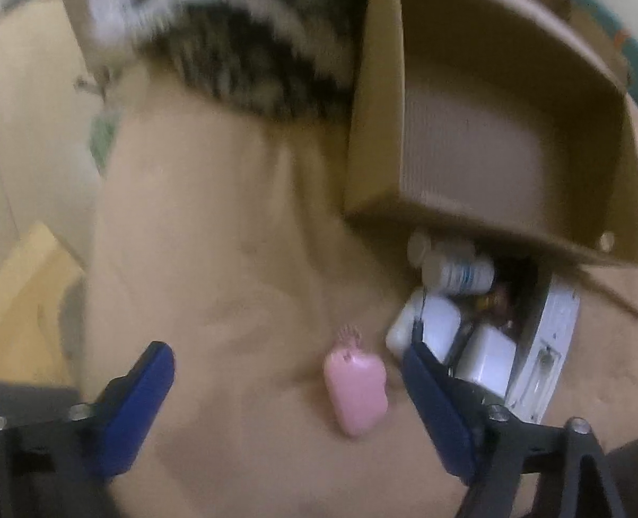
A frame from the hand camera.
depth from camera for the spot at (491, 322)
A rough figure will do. ~0.20 meters
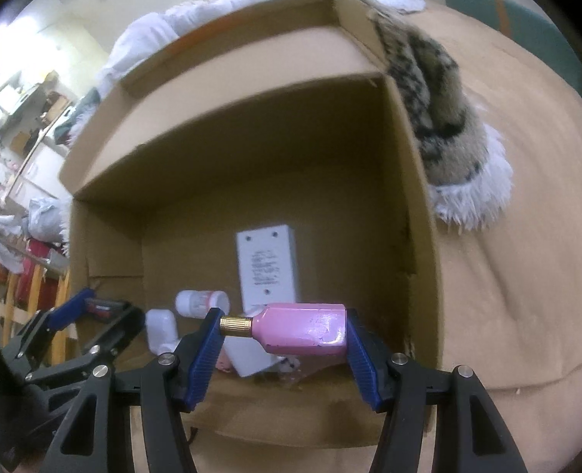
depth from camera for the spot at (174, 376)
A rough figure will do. ~0.06 meters
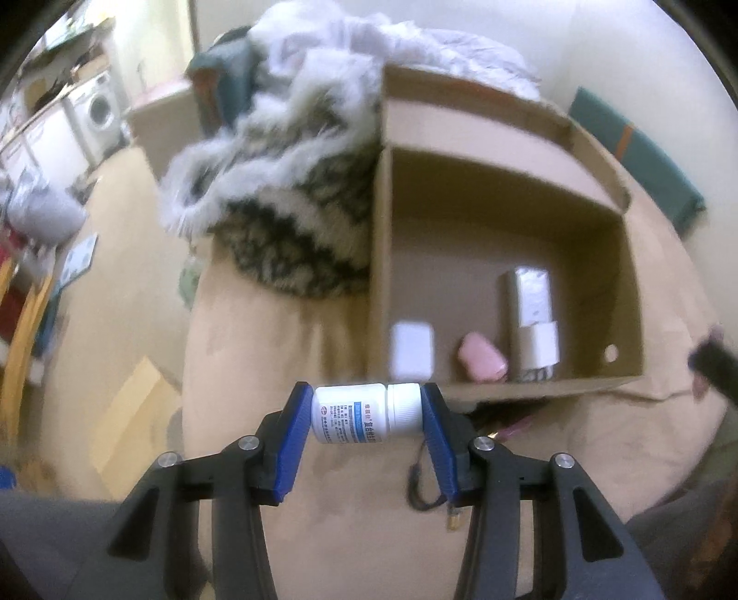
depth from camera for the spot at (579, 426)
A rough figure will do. ~0.24 meters
